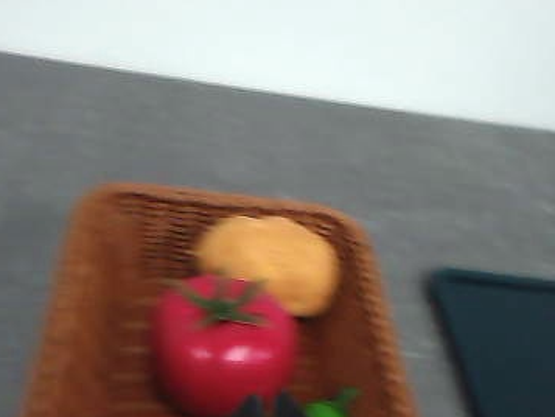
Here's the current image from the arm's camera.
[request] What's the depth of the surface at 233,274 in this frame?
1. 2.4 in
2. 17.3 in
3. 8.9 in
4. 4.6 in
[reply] 2.
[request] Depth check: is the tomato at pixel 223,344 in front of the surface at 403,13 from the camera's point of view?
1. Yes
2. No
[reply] 1.
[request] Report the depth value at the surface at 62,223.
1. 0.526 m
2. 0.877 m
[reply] 1.
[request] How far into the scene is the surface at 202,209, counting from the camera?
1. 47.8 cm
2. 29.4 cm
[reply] 1.
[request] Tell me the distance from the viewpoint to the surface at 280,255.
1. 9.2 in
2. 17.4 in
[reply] 2.
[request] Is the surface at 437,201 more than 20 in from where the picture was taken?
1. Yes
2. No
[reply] 1.
